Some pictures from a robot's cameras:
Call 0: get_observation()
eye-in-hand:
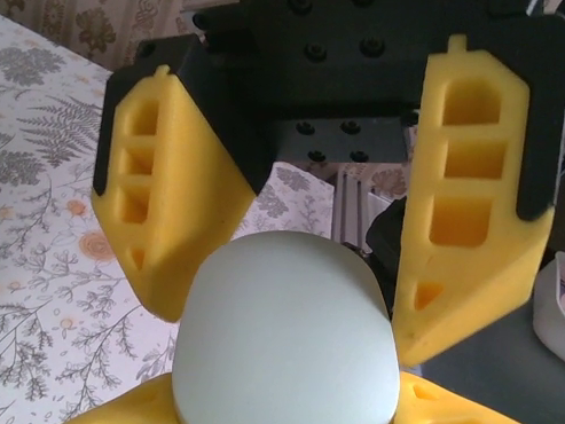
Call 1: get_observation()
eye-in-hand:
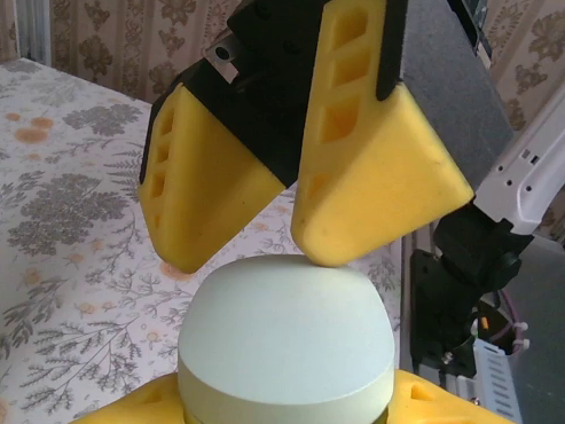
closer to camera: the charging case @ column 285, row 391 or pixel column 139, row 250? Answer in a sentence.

The charging case @ column 285, row 391 is in front.

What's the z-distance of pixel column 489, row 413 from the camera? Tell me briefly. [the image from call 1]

6.9 centimetres.

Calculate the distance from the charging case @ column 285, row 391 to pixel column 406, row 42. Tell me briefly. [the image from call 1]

Best guess: 6.9 centimetres.

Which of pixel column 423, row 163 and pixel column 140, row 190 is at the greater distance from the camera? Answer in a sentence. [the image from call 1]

I think pixel column 140, row 190.

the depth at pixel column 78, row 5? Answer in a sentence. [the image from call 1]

Its depth is about 78.9 centimetres.

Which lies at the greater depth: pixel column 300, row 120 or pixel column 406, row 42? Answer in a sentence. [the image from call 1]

I think pixel column 300, row 120.

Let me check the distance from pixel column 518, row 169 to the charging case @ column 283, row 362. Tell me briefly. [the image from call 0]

About 5.5 centimetres apart.

